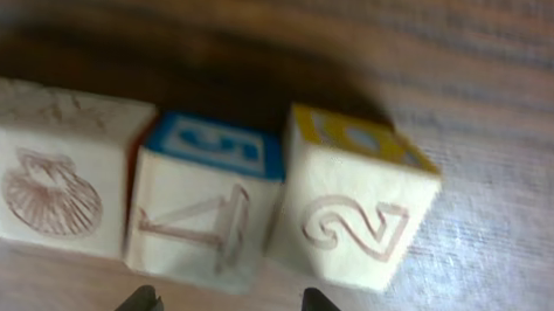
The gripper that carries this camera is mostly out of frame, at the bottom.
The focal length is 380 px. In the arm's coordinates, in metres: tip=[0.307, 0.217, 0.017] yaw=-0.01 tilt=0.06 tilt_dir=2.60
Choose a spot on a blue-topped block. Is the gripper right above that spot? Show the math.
Blue-topped block: at (201, 221)
Spot straight below the gripper: (231, 245)
Offset right in the picture ≈ -0.004 m
Offset up in the picture ≈ 0.027 m
Picture right, in the arm's axes = (cos(yaw), sin(yaw)) = (cos(-0.01), sin(-0.01)) = (1.000, -0.010)
Picture up, in the arm's axes = (-sin(yaw), cos(yaw)) = (0.010, 1.000)
Move = offset right × picture right + offset up × picture up = -0.004 × (1.000, -0.010) + 0.027 × (0.010, 1.000) = (-0.004, 0.027) m
Target = tip + move = (0.307, 0.217) + (-0.004, 0.027) = (0.303, 0.244) m
Distance to move = √((-0.004)² + 0.027²) = 0.027 m
Lined up (within 0.02 m)? 0.027 ≥ 0.02, so no
